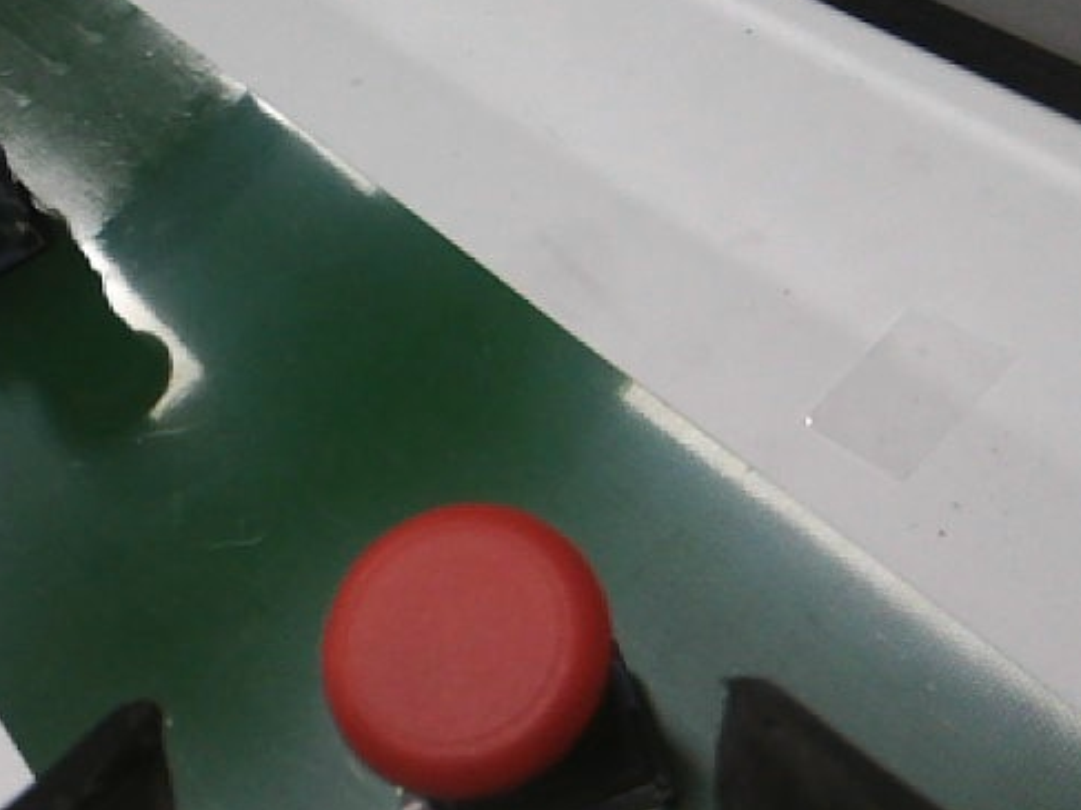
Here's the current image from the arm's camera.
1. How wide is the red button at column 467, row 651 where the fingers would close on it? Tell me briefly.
That'd be about 41 mm.
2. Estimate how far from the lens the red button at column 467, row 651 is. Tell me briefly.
Estimated at 149 mm.
